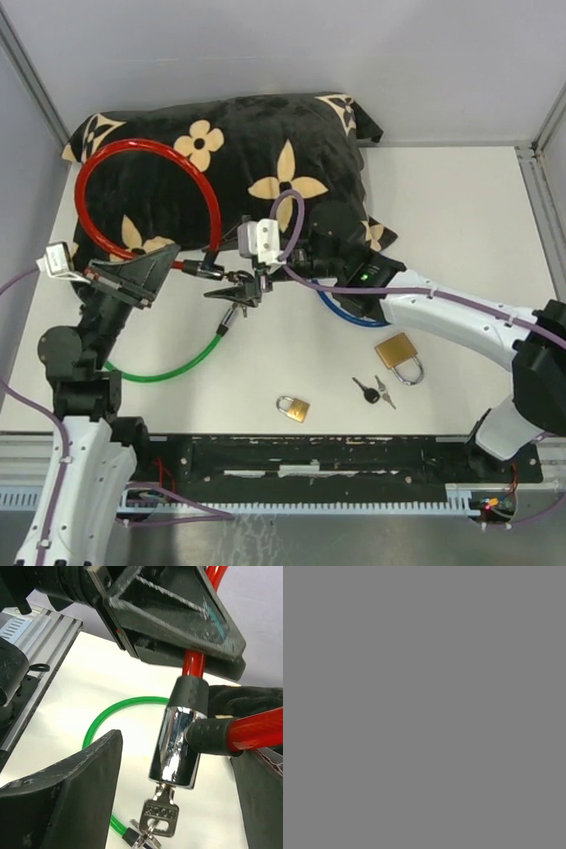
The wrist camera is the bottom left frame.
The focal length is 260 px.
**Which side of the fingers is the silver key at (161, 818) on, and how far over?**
left by 0.6 cm

